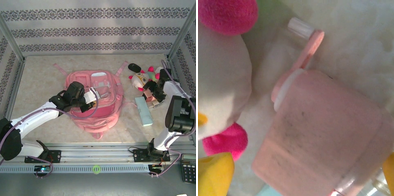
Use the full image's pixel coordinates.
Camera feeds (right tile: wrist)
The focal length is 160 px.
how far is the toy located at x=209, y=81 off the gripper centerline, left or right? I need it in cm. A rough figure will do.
It comes to 6 cm to the left.
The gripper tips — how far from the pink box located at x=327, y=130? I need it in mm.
Estimated at 26 mm.
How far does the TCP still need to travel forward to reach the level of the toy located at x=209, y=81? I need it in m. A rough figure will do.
Around 0.02 m to go.
